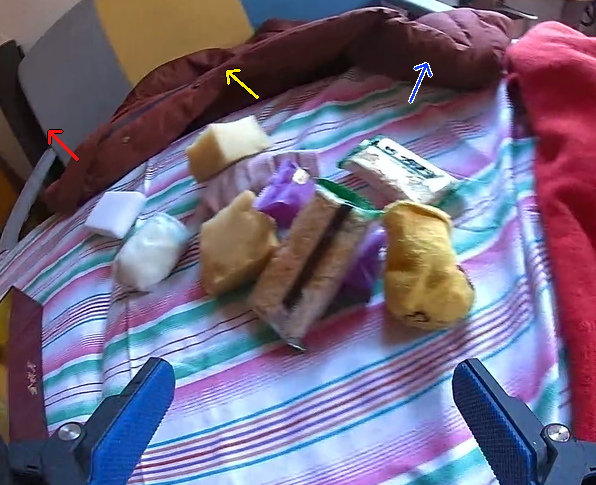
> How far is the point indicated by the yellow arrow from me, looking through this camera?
406 mm
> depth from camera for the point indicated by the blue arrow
318 mm
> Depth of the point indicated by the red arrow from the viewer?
851 mm
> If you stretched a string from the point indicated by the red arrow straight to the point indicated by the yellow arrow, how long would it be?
876 mm
